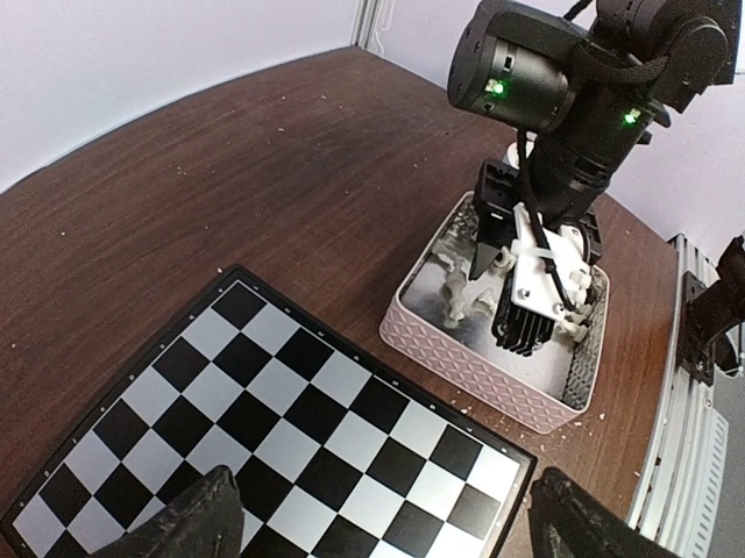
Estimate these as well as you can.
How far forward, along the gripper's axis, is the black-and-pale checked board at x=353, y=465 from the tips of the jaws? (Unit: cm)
10.3
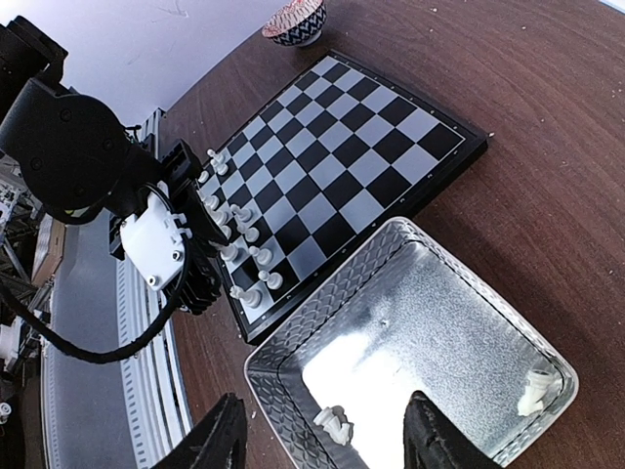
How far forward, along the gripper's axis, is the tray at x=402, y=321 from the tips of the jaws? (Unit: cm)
13.1
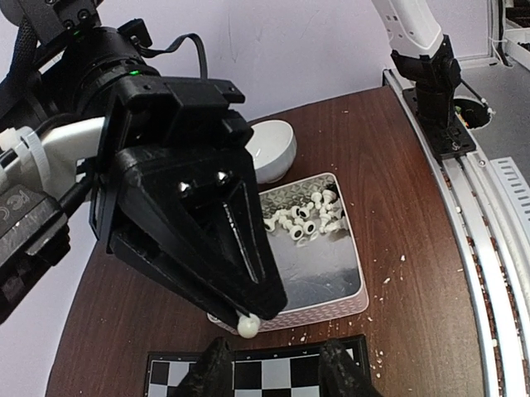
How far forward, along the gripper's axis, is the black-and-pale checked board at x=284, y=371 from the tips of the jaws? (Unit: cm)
9.5
